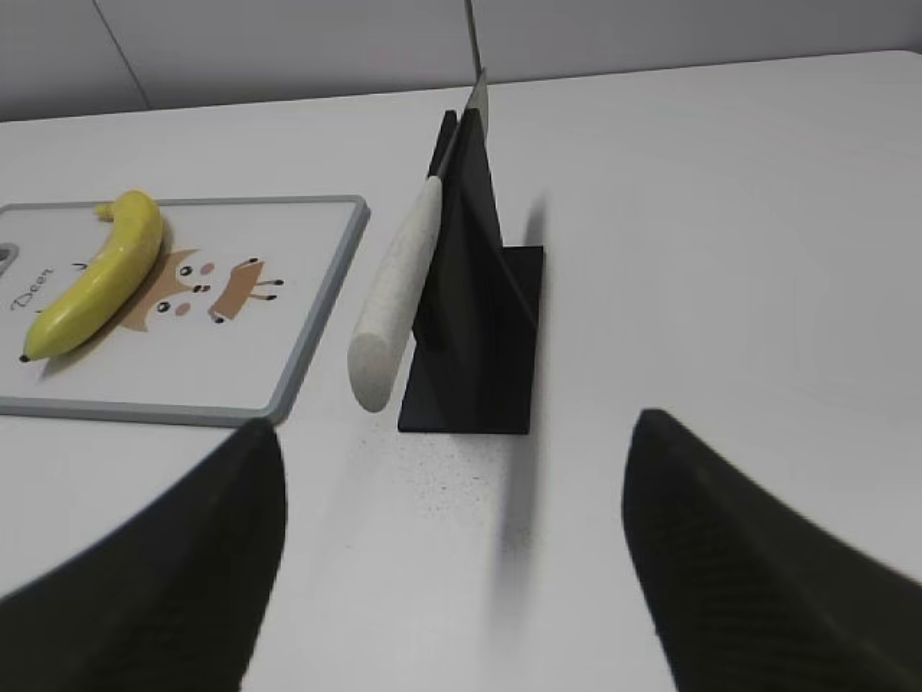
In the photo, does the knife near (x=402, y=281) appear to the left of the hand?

yep

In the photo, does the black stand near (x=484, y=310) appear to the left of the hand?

nope

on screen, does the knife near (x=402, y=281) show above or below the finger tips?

The knife near (x=402, y=281) appears above the finger tips in the image.

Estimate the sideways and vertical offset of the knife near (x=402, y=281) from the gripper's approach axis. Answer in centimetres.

Shift 1.9 centimetres left and 3.4 centimetres down.

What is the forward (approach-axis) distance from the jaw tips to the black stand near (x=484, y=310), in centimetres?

The black stand near (x=484, y=310) is 29.2 centimetres ahead.

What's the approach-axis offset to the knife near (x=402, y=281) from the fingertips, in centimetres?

That'd be 17.3 centimetres.

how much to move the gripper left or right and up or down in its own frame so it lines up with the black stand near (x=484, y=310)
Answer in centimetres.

Shift 2.2 centimetres right and 10.0 centimetres down.

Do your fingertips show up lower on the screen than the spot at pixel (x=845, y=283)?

Yep.

